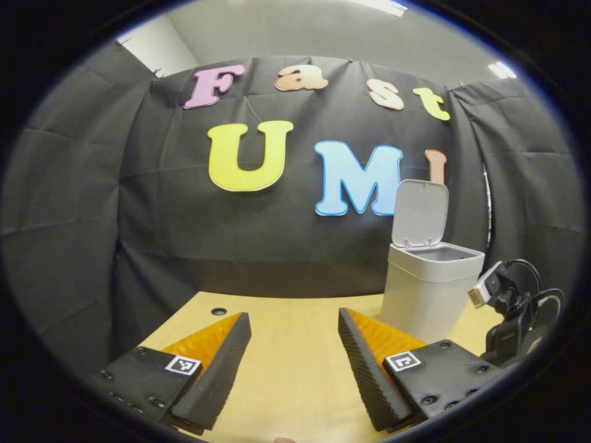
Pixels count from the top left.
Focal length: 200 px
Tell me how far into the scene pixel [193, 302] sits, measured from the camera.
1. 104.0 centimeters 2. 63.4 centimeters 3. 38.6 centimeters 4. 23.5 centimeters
2
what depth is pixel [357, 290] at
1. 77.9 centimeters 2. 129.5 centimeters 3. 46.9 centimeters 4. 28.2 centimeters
1
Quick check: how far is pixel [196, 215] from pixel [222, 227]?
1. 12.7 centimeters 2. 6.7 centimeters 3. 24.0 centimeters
1
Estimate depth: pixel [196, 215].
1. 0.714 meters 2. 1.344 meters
1
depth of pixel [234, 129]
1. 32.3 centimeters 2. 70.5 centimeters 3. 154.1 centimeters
2
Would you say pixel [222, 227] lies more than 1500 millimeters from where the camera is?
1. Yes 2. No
2
